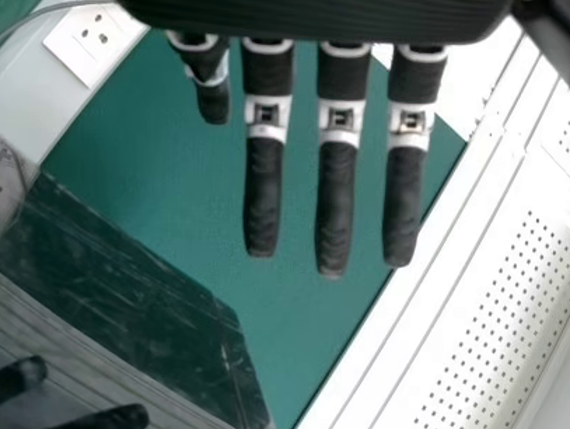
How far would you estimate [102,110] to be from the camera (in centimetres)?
63.9

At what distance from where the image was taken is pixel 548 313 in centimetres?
79.8

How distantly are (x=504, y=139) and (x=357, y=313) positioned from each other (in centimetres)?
35.2

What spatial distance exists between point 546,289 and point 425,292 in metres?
0.222

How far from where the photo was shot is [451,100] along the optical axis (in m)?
0.778

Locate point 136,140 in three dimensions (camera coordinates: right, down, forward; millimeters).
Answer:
(-183, -89, 654)

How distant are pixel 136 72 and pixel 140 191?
0.487 feet

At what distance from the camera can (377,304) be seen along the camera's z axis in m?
0.734

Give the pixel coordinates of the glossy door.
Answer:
(60, 283)

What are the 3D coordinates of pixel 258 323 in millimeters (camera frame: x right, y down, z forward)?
(-34, 140, 697)

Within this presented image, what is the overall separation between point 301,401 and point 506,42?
2.079ft

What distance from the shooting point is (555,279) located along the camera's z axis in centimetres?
80.5

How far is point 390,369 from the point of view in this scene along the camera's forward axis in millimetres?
730

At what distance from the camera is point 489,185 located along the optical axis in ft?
2.572

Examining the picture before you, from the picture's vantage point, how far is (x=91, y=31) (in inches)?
22.93
